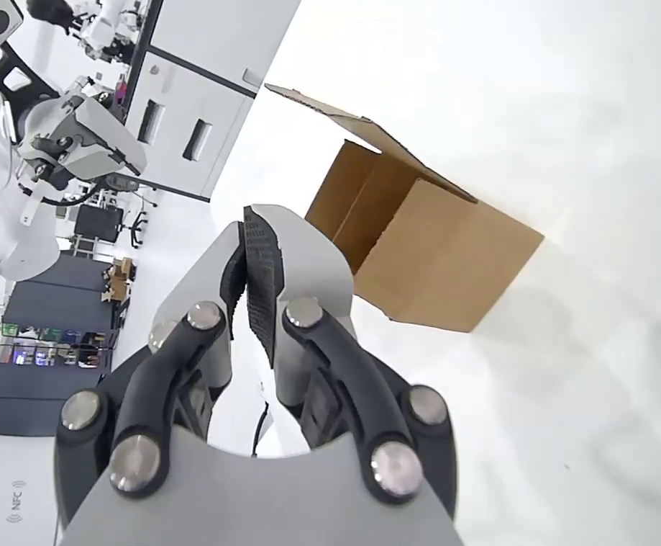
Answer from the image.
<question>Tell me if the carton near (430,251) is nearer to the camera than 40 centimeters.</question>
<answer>yes</answer>
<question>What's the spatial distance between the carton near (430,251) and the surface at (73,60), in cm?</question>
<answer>Estimated: 675.7 centimeters.</answer>
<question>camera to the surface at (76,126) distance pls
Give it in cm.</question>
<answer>Around 22.5 centimeters.</answer>
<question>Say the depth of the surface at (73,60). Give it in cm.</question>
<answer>444.0 centimeters.</answer>
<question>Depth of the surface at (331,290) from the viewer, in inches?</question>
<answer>3.5 inches or so.</answer>
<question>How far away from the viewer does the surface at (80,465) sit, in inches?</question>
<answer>Around 2.3 inches.</answer>
